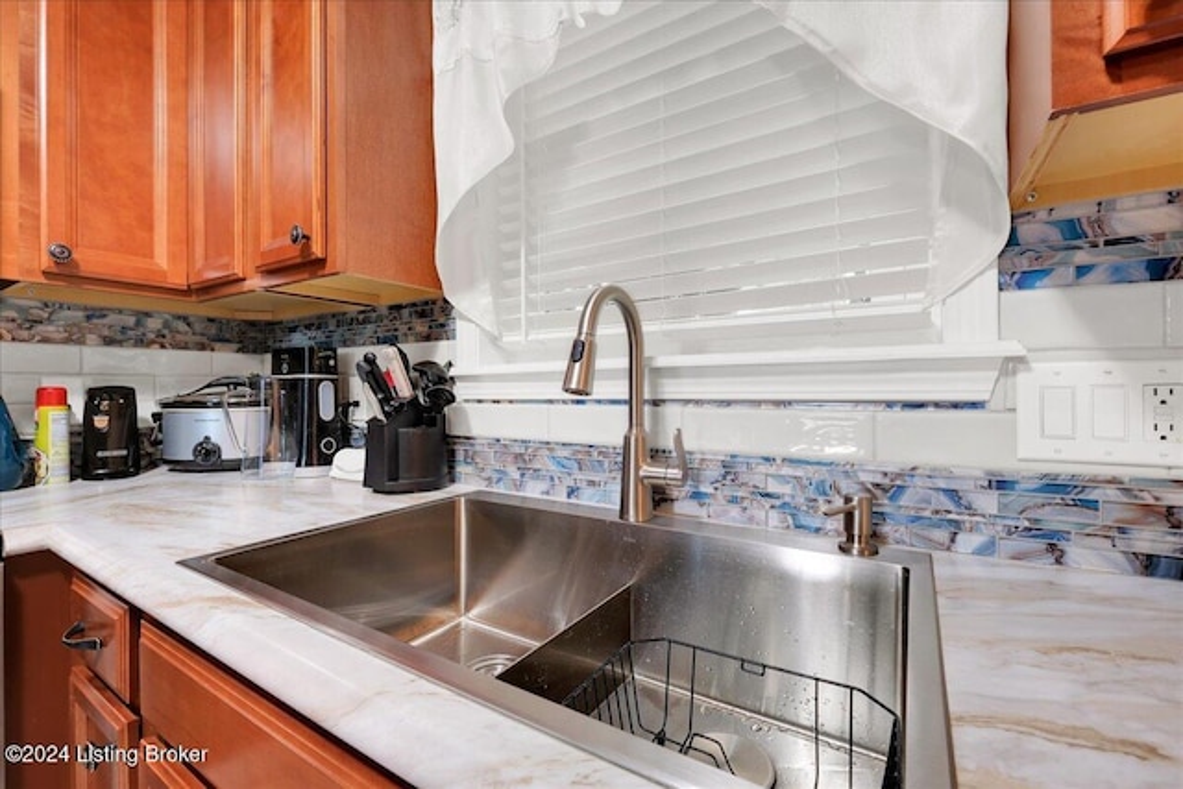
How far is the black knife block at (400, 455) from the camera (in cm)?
118.1
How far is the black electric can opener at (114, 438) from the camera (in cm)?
142.3
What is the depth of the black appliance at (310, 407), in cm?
139.8
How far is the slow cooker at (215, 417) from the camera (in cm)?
147.2
